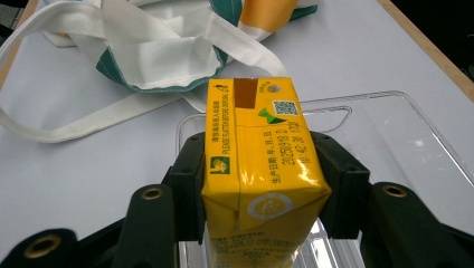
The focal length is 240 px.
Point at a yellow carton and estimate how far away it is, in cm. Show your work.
Location: (267, 191)
Opposite edges: (206, 173), (321, 173)
Apparent span = 321 − 206 = 115 px
Physical span ≈ 3.5 cm
Distance = focal length × physical span / apparent span = 240 × 3.5 / 115 = 7.3 cm
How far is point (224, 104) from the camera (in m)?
0.090
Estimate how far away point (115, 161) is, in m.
0.212
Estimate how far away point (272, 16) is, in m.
0.268
